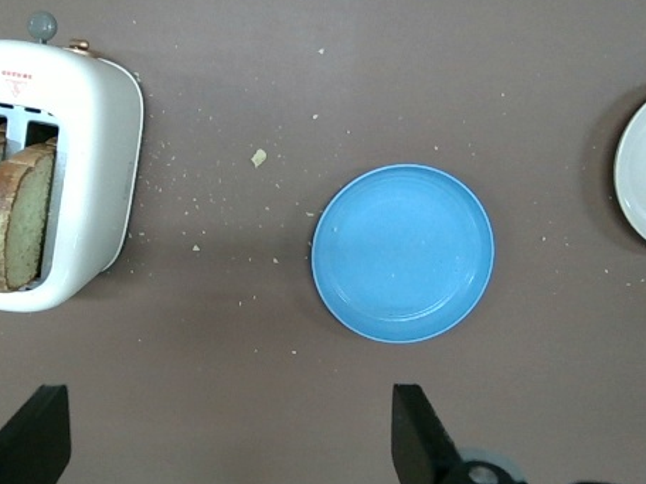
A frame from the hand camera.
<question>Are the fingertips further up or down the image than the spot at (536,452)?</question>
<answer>up</answer>
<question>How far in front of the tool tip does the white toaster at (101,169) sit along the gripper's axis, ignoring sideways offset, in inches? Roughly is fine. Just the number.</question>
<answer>12</answer>
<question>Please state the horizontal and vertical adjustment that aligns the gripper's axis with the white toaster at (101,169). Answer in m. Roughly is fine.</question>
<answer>left by 0.13; up by 0.05</answer>
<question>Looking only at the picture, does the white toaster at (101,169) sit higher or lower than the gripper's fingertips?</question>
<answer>higher</answer>
